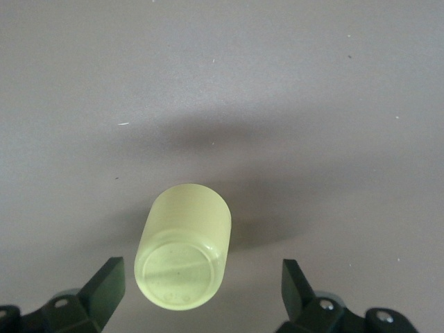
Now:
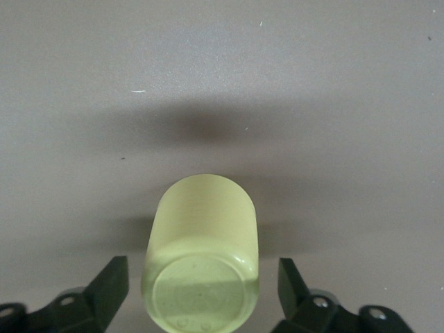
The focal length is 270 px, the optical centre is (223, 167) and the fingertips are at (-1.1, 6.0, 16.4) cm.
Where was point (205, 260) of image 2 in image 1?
[179, 247]
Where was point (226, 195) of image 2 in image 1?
[199, 199]
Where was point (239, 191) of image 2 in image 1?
[212, 195]
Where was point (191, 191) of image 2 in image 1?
[172, 198]
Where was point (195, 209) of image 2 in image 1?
[173, 210]
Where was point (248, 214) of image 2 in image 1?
[218, 212]
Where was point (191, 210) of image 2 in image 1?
[170, 211]
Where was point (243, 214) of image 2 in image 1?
[213, 211]
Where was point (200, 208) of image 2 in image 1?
[177, 209]
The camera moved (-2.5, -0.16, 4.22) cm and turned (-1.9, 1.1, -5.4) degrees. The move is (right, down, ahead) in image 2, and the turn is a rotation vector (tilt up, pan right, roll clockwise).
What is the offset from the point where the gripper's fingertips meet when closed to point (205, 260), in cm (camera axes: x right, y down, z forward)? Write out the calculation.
Same point in image 1: (179, 247)
Lens distortion: small
Corrected for the turn = (179, 247) rotated by (1.9, -1.1, 5.4) degrees = (167, 233)
Parallax in x = 167 − 205 = -38 px
Pixels from centre = 167 − 223 = -56 px
Depth = (focal length × move right − pixels from centre × move ahead) ÷ parallax = (270 × (-2.5) − (-56) × 4.22) ÷ (-38) = (-675 − (-236.32)) ÷ (-38) = -438.68 ÷ (-38) = 11.5 cm
Right of the camera = (x − centre x) × depth ÷ focal length = (205 − 223) × 11.5 ÷ 270 = -0.8 cm
Down from the camera = (y − centre y) × depth ÷ focal length = (260 − 167) × 11.5 ÷ 270 = 4.0 cm
Offset = (right, down, depth) − fingertips = (-0.8, 4.0, 11.5) − (-1.1, 6.0, 16.4) = (0.3, -2.0, -4.9) cm
Would the fingertips close on that exact spot? no
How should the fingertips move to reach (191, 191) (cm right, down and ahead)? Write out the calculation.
Same point in image 1: (172, 198)
Lens distortion: small
Corrected for the turn = (172, 198) rotated by (1.9, -1.1, 5.4) degrees = (165, 184)
Parallax in x = 165 − 191 = -26 px
Pixels from centre = 165 − 223 = -58 px
Depth = (focal length × move right − pixels from centre × move ahead) ÷ parallax = (270 × (-2.5) − (-58) × 4.22) ÷ (-26) = (-675 − (-244.76)) ÷ (-26) = -430.24 ÷ (-26) = 16.5 cm
Right of the camera = (x − centre x) × depth ÷ focal length = (191 − 223) × 16.5 ÷ 270 = -2.0 cm
Down from the camera = (y − centre y) × depth ÷ focal length = (191 − 167) × 16.5 ÷ 270 = 1.5 cm
Offset = (right, down, depth) − fingertips = (-2.0, 1.5, 16.5) − (-1.1, 6.0, 16.4) = (-0.9, -4.5, 0.1) cm
Would the fingertips close on that exact spot? no
